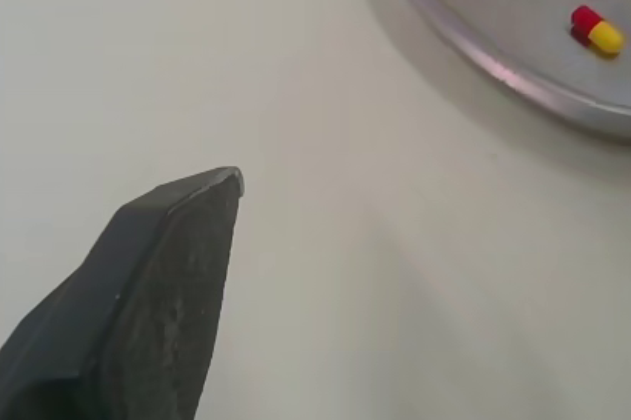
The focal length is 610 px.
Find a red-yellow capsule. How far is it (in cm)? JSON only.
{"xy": [588, 22], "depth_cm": 19.9}
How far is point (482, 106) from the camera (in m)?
0.196
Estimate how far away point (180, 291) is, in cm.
7.4
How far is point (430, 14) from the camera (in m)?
0.189
